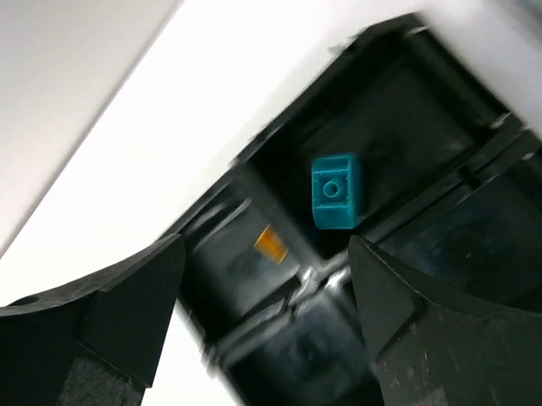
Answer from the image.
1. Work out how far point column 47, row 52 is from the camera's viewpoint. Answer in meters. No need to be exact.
0.31 meters
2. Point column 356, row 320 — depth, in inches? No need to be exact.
10 inches
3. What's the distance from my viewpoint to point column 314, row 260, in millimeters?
253 millimeters
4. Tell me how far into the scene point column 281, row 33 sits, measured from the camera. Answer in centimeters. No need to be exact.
33 centimeters
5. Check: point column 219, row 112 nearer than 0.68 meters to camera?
yes
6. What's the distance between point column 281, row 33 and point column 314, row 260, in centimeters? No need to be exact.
23 centimeters
